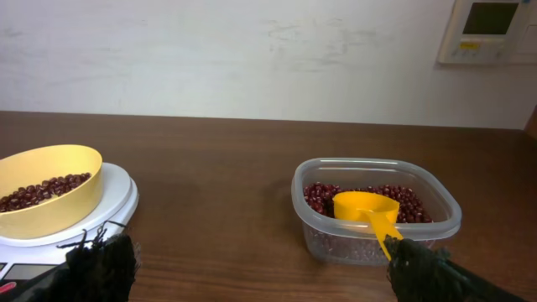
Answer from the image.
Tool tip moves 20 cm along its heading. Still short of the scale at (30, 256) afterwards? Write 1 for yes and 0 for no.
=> 0
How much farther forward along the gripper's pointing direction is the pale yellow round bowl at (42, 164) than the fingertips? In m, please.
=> 0.210
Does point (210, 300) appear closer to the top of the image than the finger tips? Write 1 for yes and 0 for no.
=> 0
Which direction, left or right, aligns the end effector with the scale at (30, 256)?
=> left
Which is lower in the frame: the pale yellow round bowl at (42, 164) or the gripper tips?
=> the gripper tips
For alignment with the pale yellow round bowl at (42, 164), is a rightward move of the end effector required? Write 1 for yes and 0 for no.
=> 0
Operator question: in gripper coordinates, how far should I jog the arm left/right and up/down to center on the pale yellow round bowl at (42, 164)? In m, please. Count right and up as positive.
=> -0.267, -0.076
